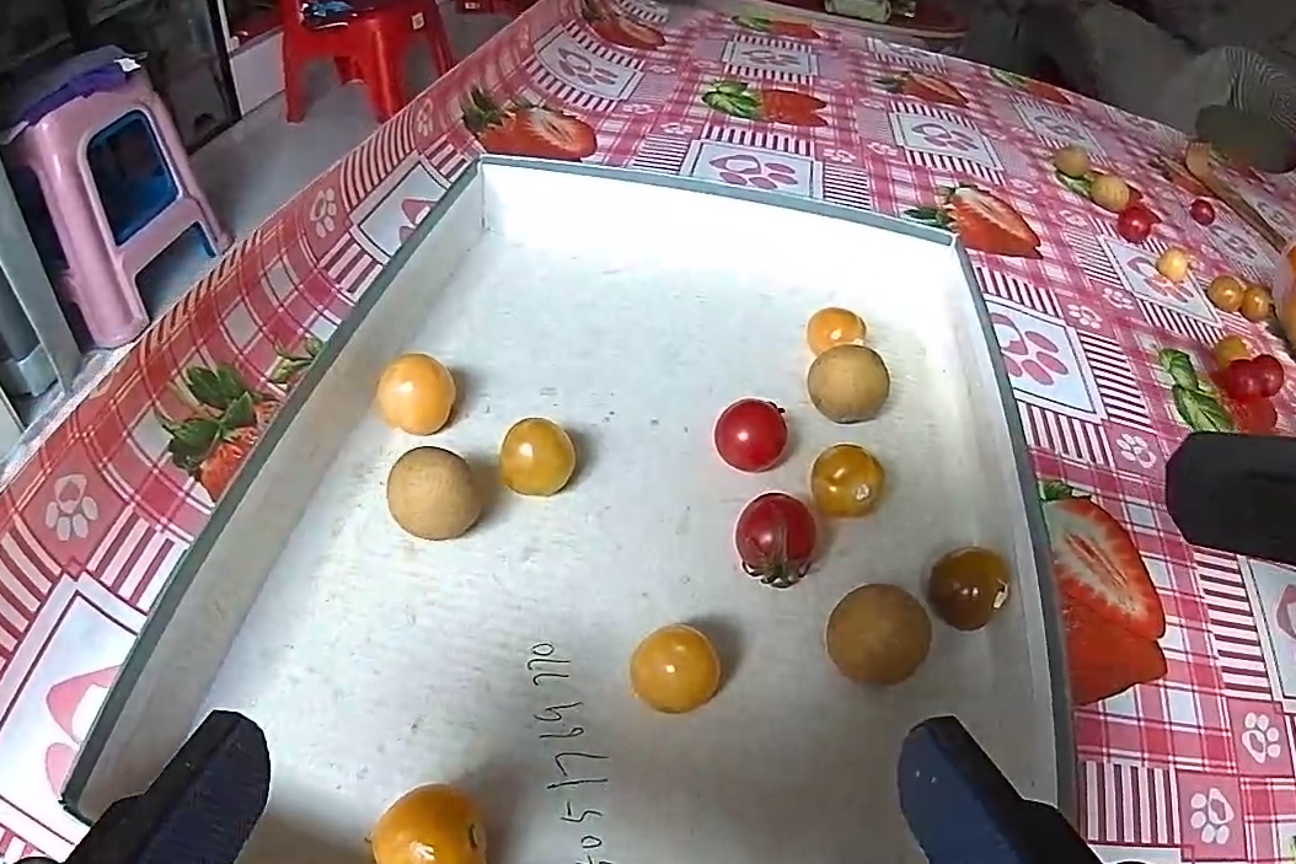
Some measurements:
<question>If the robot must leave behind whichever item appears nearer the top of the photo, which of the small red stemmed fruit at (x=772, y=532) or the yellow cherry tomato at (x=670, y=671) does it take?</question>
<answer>the yellow cherry tomato</answer>
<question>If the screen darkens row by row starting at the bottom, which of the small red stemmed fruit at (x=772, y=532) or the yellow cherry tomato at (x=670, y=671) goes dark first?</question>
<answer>the yellow cherry tomato</answer>
